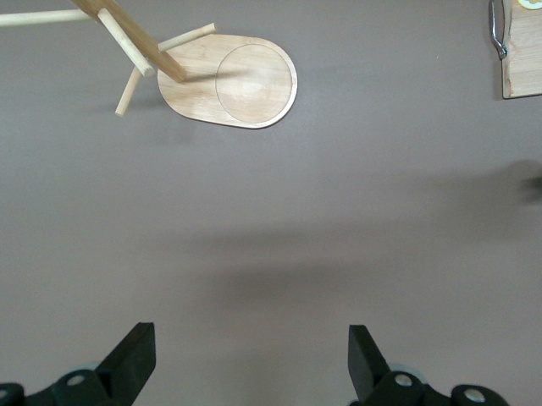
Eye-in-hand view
Input: Estimate how far from the lens the point at (289, 376) is.
Output: 58.9cm
Input: Estimate how far from the lens the point at (124, 224) is.
Output: 55.2cm
Input: Estimate how far from the lens the point at (160, 79) is.
Output: 51.1cm
Input: Estimate how far from the lens the point at (113, 106) is.
Output: 52.5cm
Input: Estimate how far from the lens the point at (318, 370) is.
Output: 58.6cm
